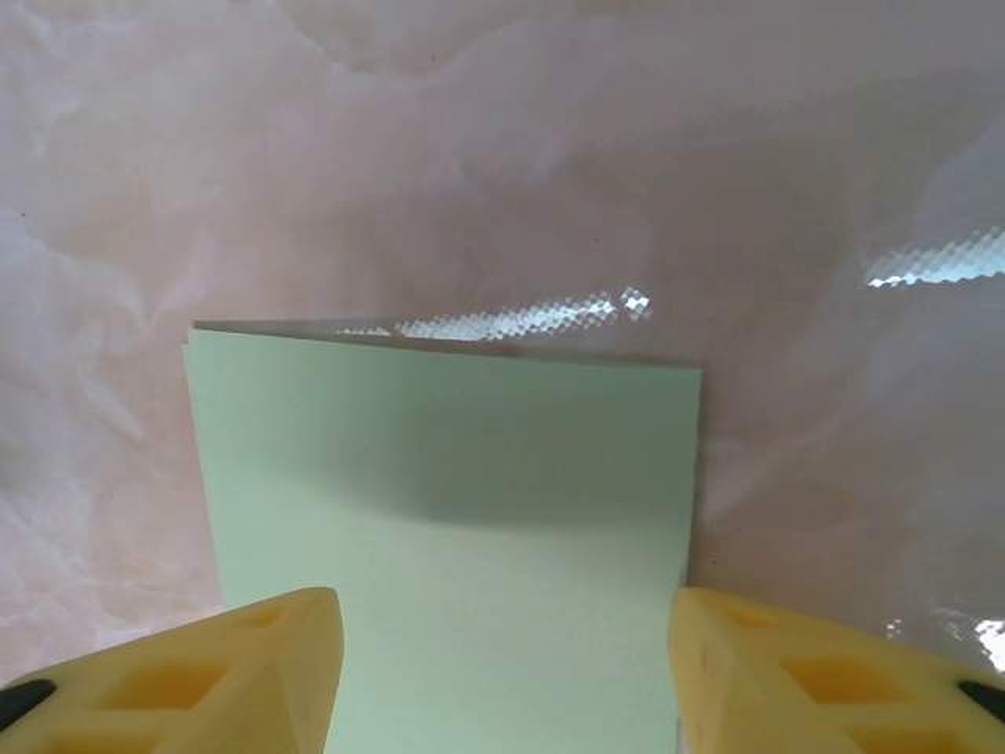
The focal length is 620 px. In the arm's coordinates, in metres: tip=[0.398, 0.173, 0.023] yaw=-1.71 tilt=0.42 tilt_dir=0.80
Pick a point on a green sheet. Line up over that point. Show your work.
Green sheet: at (490, 506)
Spot straight below the gripper: (531, 577)
Error right in the image ≈ -0.008 m
Error up in the image ≈ 0.012 m
Image right, in the arm's axes = (cos(yaw), sin(yaw)) = (cos(-1.71), sin(-1.71)) = (-0.139, -0.990)
Image up, in the arm's axes = (-sin(yaw), cos(yaw)) = (0.990, -0.139)
Move = error right × image right + error up × image up = -0.008 × (-0.139, -0.990) + 0.012 × (0.990, -0.139) = (0.013, 0.006) m
Goal = tip + move = (0.398, 0.173) + (0.013, 0.006) = (0.411, 0.179) m
Distance to move = √(0.013² + 0.006²) = 0.014 m
Lined up before moving (within 0.02 m)? 0.014 < 0.02, so yes
